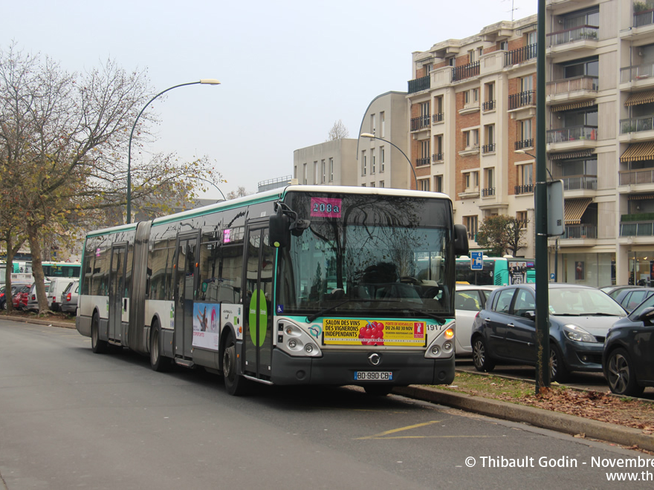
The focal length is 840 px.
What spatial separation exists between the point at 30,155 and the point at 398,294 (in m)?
32.4

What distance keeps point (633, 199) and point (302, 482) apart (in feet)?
166

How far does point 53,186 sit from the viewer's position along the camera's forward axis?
38530 millimetres

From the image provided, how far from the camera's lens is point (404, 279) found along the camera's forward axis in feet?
35.5

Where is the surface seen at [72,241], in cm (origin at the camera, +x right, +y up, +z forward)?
(-1231, 16, 4075)

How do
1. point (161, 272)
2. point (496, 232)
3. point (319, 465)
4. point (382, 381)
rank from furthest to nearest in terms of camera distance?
point (496, 232), point (161, 272), point (382, 381), point (319, 465)

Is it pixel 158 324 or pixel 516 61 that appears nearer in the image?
pixel 158 324

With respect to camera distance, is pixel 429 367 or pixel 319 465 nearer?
pixel 319 465

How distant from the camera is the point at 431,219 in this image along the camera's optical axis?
1114 cm

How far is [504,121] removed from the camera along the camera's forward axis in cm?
6225

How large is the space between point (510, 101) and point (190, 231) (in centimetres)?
5052

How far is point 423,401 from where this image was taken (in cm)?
1190

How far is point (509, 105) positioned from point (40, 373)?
169 feet

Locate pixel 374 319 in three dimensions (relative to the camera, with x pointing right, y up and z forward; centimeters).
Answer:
(61, -95, 1063)

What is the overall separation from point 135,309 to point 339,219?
8434 millimetres

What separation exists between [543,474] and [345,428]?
2917 millimetres

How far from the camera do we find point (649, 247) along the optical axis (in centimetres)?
5199

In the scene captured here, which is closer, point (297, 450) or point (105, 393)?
point (297, 450)

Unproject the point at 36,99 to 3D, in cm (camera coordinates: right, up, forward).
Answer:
(-1335, 670, 3869)

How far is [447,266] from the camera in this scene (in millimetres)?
10985

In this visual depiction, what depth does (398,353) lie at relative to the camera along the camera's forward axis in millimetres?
10656

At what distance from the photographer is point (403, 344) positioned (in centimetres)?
1071

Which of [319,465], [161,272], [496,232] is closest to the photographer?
[319,465]
